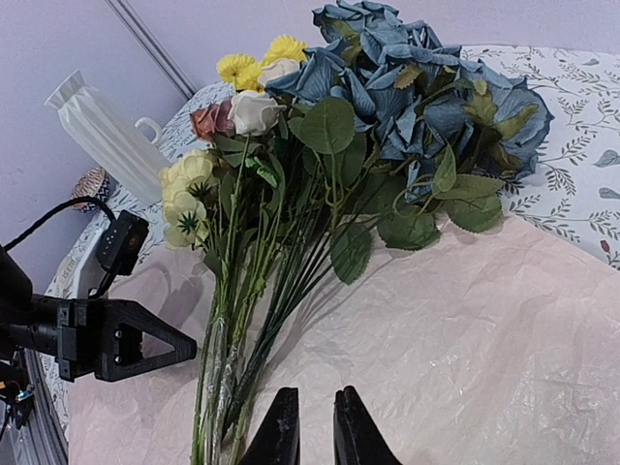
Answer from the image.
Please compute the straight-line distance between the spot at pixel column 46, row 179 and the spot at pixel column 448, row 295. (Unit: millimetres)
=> Roughly 796 millimetres in a straight line.
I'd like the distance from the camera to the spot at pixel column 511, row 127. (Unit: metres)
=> About 0.187 metres.
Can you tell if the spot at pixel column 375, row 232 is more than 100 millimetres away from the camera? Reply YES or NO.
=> YES
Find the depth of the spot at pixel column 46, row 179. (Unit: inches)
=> The depth is 22.5 inches.
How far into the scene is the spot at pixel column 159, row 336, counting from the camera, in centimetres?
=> Somewhere near 23.2 centimetres.
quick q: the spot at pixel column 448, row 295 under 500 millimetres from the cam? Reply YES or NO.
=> YES
